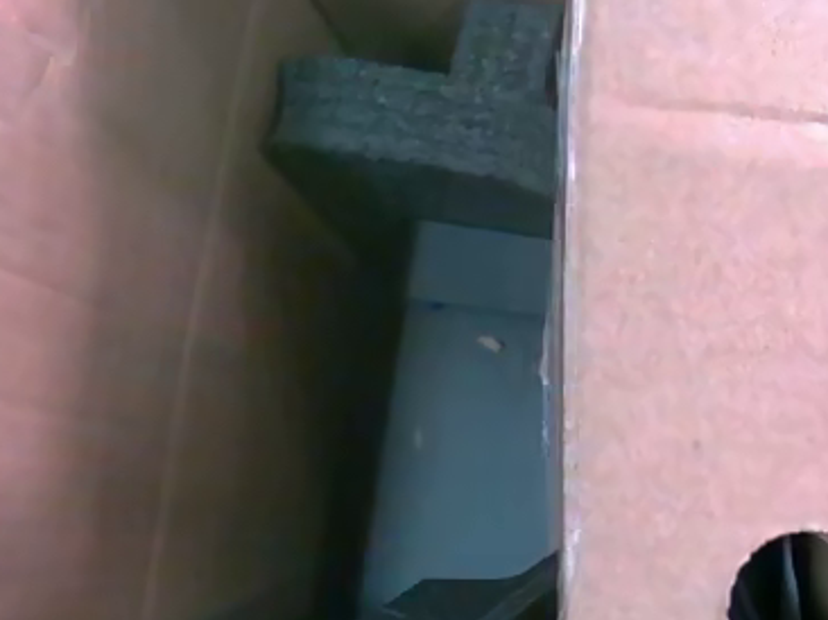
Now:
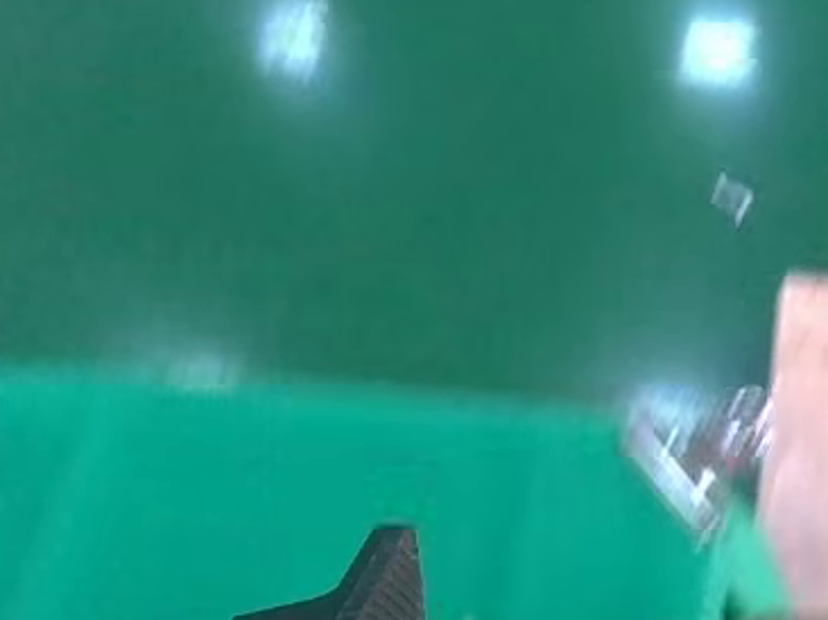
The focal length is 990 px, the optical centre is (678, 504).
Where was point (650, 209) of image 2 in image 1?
out of view
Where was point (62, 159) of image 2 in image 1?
out of view
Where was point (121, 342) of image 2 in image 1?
out of view
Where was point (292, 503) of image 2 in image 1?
out of view
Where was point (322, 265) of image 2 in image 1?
out of view
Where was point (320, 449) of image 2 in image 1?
out of view
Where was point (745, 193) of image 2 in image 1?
out of view
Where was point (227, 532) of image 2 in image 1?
out of view
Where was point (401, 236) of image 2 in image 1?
out of view
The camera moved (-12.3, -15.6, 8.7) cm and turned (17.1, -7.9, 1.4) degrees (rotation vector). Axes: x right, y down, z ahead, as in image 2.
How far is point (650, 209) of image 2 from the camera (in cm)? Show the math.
Same point in image 1: out of view, so can't triangulate
Estimated depth ≈ 59.5 cm
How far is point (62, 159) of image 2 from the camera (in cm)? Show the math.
Same point in image 1: out of view, so can't triangulate
Estimated depth ≈ 67.5 cm
